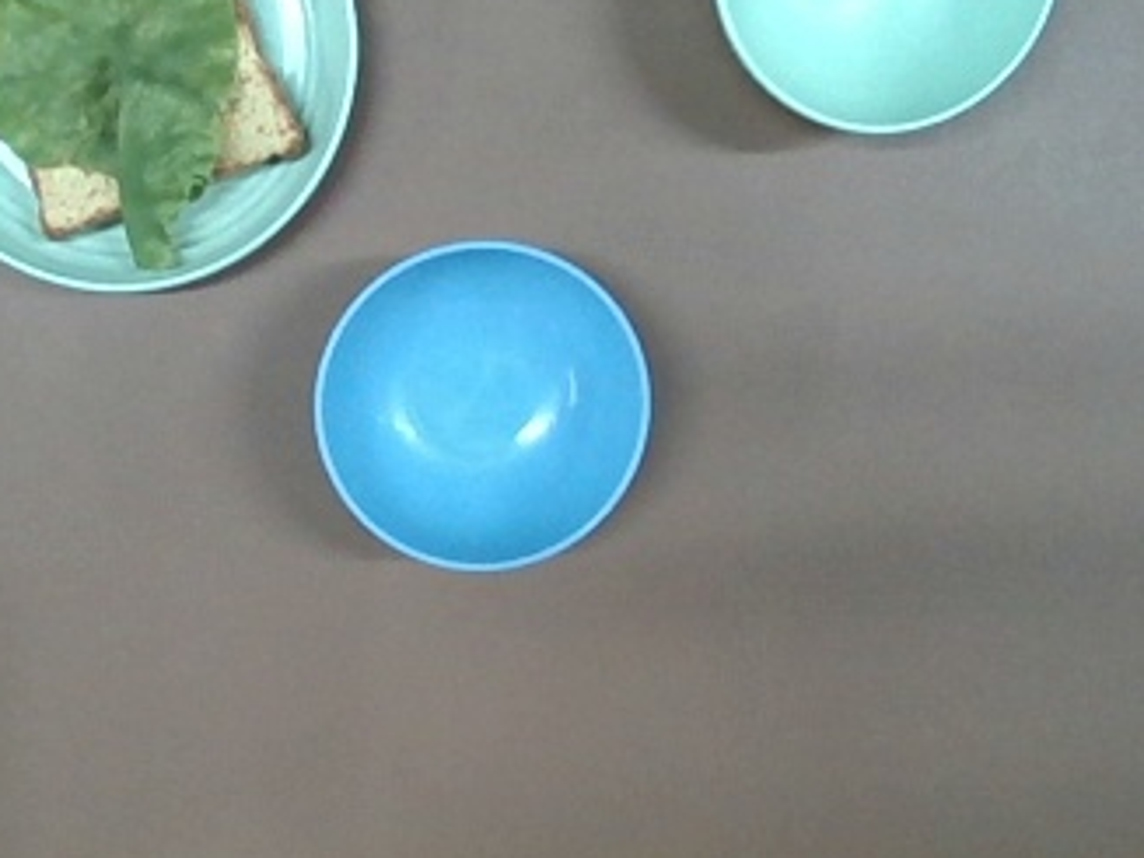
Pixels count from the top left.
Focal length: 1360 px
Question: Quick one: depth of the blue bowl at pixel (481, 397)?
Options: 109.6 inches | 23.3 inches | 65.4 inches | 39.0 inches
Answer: 23.3 inches

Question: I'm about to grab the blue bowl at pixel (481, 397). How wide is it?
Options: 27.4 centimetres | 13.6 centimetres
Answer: 13.6 centimetres

